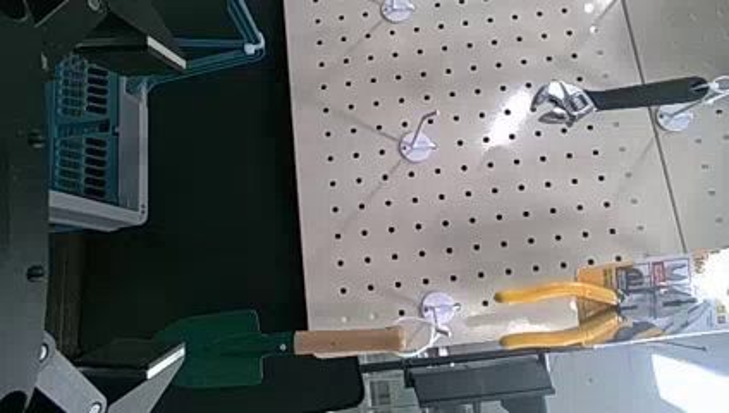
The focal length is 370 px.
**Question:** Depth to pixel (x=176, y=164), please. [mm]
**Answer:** 443 mm

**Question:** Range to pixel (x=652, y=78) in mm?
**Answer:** 414 mm

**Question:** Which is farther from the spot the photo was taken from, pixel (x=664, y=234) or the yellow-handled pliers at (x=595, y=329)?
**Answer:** pixel (x=664, y=234)

